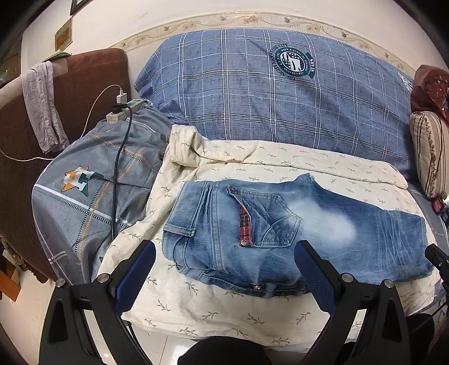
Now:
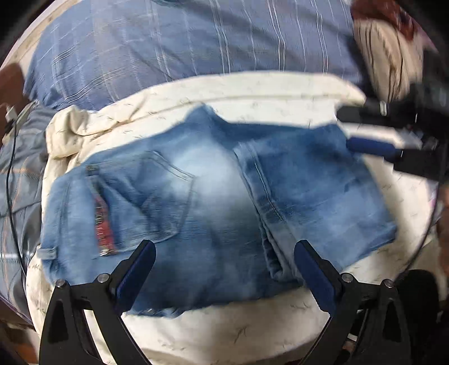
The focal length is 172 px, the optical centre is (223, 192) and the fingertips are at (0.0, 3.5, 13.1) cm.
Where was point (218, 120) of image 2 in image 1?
[316, 186]
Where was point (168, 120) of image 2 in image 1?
[275, 173]
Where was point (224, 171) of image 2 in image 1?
[317, 219]
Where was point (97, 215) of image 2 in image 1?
[243, 220]
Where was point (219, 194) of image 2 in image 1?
[313, 231]
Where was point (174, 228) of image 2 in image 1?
[289, 242]
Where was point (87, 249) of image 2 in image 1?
[228, 238]
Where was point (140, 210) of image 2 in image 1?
[271, 227]
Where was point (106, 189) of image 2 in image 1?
[248, 206]
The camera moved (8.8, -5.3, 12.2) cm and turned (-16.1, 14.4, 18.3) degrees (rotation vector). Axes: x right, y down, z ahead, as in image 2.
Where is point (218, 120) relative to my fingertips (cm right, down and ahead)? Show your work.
In image 1: (316, 186)
Lens distortion: too large to triangulate
Estimated depth ≈ 20.5 cm
Right of the camera ≈ -0.7 cm
Down from the camera ≈ -9.1 cm
From the fingertips = (right, down, depth) − fingertips = (-0.7, -9.1, 20.5) − (0.0, 3.5, 13.1) = (-0.7, -12.6, 7.4) cm
Between the fingers? no
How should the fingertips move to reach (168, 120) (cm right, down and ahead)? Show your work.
In image 1: (275, 173)
Lens distortion: too large to triangulate
Estimated depth ≈ 28.1 cm
Right of the camera ≈ -10.1 cm
Down from the camera ≈ -13.1 cm
From the fingertips = (right, down, depth) − fingertips = (-10.1, -13.1, 28.1) − (0.0, 3.5, 13.1) = (-10.1, -16.6, 15.0) cm
Between the fingers? no
